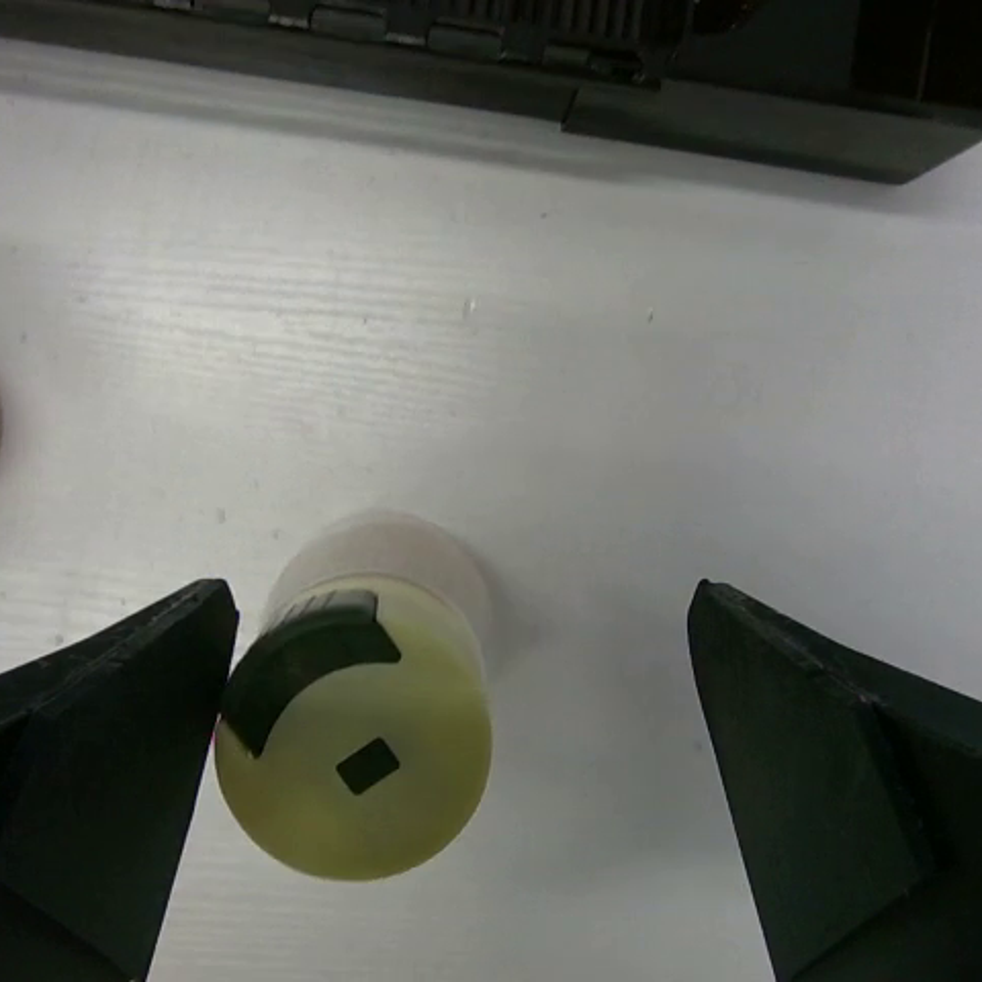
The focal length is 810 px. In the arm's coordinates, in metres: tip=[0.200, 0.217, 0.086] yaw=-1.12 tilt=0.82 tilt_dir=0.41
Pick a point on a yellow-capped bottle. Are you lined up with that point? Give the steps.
Yellow-capped bottle: pixel (350, 757)
Where the gripper would land if it went straight down: (457, 600)
Offset right in the image ≈ -0.018 m
Offset up in the image ≈ -0.022 m
Image right, in the arm's axes = (cos(yaw), sin(yaw)) = (cos(-1.12), sin(-1.12)) = (0.436, -0.900)
Image up, in the arm's axes = (-sin(yaw), cos(yaw)) = (0.900, 0.436)
Move = offset right × image right + offset up × image up = -0.018 × (0.436, -0.900) + (-0.022) × (0.900, 0.436) = (-0.028, 0.007) m
Target = tip + move = (0.200, 0.217) + (-0.028, 0.007) = (0.172, 0.224) m
Length of the move = √((-0.028)² + 0.007²) = 0.029 m
Lined up (within 0.02 m)? 0.029 ≥ 0.02, so no
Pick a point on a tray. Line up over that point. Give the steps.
Tray: pixel (792, 113)
Where the gripper would land if it went straight down: (457, 600)
Offset right in the image ≈ 0.085 m
Offset up in the image ≈ 0.112 m
Image right, in the arm's axes = (cos(yaw), sin(yaw)) = (cos(-1.12), sin(-1.12)) = (0.436, -0.900)
Image up, in the arm's axes = (-sin(yaw), cos(yaw)) = (0.900, 0.436)
Move = offset right × image right + offset up × image up = 0.085 × (0.436, -0.900) + 0.112 × (0.900, 0.436) = (0.138, -0.028) m
Target = tip + move = (0.200, 0.217) + (0.138, -0.028) = (0.338, 0.189) m
Length of the move = √(0.138² + (-0.028)²) = 0.141 m
Lined up before moving (within 0.02 m)? 0.141 ≥ 0.02, so no
